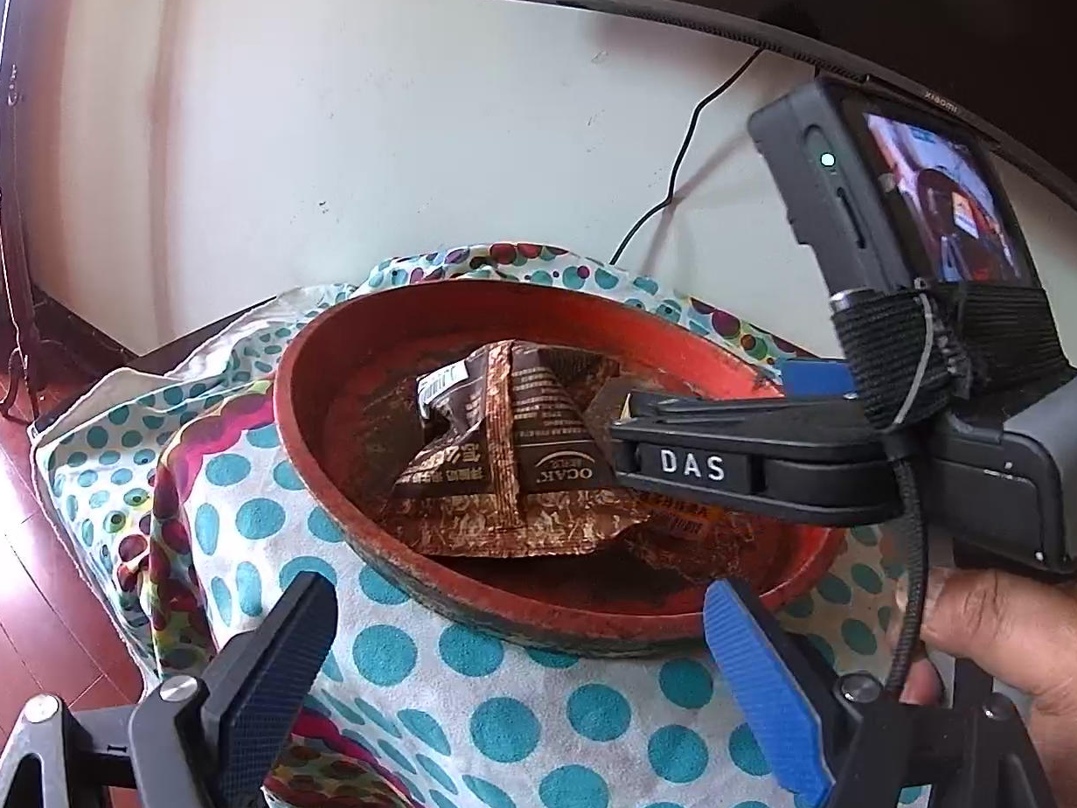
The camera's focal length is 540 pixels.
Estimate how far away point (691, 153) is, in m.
0.505
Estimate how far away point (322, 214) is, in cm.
73.7
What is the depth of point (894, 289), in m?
0.086
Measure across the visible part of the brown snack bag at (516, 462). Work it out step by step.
True span ≈ 9.5 cm
Edge pixels: (516, 341), (516, 556)
Span in pixels = 556 − 341 = 215 px
